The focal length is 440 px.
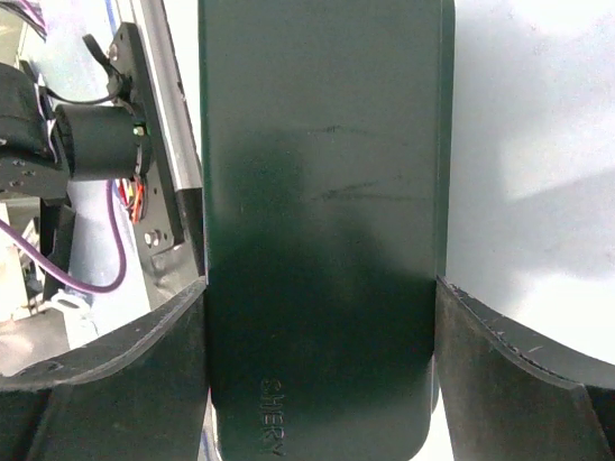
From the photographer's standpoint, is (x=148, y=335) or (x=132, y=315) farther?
(x=132, y=315)

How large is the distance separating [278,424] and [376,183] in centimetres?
8.0

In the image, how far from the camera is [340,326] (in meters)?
0.134

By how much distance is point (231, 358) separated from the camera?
0.429ft

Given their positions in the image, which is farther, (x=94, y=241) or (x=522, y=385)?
(x=94, y=241)

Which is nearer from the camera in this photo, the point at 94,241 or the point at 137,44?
the point at 137,44

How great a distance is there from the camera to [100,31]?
0.462 m

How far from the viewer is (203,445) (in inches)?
15.79

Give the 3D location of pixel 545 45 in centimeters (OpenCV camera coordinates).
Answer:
(7.9, -6.1, 14.1)

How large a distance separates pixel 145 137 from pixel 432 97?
0.301m

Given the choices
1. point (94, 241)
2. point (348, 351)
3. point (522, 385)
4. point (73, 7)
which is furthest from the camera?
point (94, 241)

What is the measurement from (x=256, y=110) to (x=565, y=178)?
10.3cm

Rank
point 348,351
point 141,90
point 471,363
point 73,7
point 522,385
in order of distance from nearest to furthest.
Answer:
1. point 522,385
2. point 471,363
3. point 348,351
4. point 141,90
5. point 73,7

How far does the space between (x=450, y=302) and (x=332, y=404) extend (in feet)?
0.163

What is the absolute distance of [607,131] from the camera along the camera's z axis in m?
0.131

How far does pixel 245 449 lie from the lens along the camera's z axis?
13.4 cm

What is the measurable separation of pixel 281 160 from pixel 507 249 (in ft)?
0.306

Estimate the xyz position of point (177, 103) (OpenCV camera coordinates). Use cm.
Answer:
(-10.7, -10.5, 37.0)

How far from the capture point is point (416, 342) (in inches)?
5.39

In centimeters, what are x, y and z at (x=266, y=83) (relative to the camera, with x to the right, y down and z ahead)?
(-1.1, -4.1, 12.3)

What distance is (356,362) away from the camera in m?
0.136

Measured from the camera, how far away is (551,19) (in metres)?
0.139
